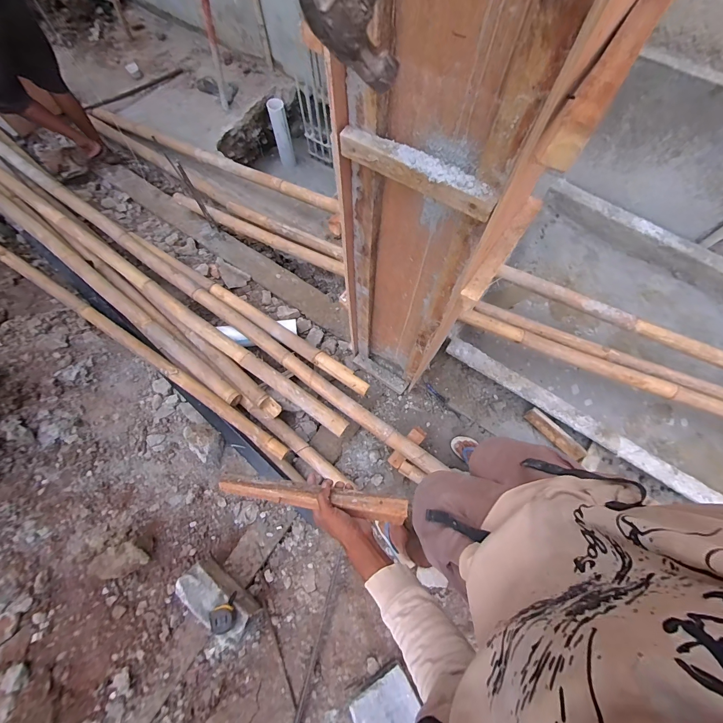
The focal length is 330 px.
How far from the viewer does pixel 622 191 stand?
68.68 inches

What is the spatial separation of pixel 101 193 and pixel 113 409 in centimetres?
150.3

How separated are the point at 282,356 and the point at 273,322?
0.674 ft

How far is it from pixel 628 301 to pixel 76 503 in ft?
9.756

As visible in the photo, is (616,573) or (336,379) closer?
(616,573)

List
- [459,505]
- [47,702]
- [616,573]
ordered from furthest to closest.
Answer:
[47,702] → [459,505] → [616,573]

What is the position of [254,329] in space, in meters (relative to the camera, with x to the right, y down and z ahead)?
(-0.497, -0.151, 1.517)

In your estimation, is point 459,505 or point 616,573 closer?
point 616,573

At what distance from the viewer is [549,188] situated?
181.6 centimetres

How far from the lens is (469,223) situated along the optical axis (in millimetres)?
608

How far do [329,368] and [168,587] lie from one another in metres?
1.128

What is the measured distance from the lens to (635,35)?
15.26 inches

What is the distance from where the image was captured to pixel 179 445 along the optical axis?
1.494m

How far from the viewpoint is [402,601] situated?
47.9 cm

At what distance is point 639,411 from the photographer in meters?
1.598

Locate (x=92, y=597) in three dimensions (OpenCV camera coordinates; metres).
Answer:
(-1.067, 0.936, 1.291)

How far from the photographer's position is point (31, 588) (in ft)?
4.351

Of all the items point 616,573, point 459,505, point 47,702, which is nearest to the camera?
point 616,573

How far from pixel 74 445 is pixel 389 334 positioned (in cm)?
152.1

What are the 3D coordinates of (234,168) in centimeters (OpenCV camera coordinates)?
(-77.9, -117.7, 198.9)

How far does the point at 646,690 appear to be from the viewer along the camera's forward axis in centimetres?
17.0

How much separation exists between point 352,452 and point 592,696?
1.362 m
